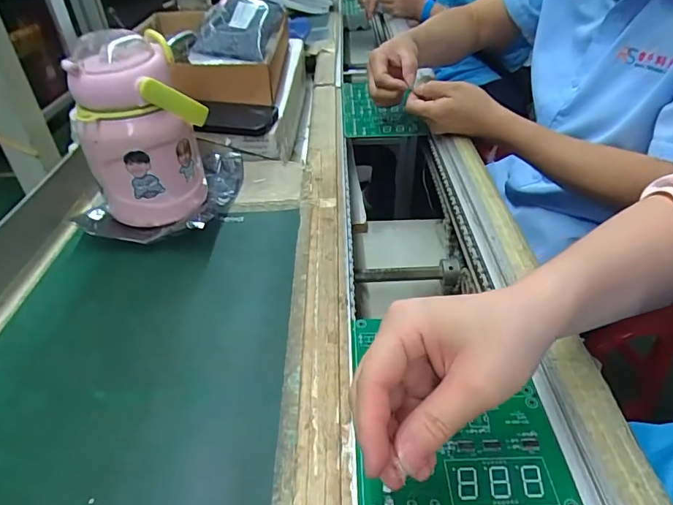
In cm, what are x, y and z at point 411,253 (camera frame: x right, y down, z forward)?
(10.3, 0.1, 61.8)

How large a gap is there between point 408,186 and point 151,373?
919mm

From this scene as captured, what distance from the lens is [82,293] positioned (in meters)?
0.39

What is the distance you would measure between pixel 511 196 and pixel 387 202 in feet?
3.02

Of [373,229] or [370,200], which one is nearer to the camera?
[373,229]

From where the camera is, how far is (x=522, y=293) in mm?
237

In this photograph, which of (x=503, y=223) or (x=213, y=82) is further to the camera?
(x=213, y=82)

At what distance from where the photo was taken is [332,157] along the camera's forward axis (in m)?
0.57

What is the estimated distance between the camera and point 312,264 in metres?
0.41

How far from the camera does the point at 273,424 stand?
29.0 cm

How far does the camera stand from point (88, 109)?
0.40m

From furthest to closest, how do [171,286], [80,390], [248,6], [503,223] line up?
1. [248,6]
2. [503,223]
3. [171,286]
4. [80,390]

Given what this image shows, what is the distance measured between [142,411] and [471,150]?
46.8 cm

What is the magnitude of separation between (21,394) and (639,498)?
39.0cm

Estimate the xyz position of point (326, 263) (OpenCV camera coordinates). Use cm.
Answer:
(-0.9, 1.0, 41.1)

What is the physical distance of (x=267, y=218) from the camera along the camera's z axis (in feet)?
1.54

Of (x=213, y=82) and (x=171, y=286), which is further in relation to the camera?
(x=213, y=82)

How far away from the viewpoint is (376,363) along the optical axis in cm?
21.3

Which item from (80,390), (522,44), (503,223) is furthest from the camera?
(522,44)

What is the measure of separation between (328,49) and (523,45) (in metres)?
0.51

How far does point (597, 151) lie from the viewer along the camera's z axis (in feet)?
1.78

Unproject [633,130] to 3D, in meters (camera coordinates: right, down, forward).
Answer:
(0.359, -0.147, 0.537)

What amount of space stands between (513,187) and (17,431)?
2.391 ft
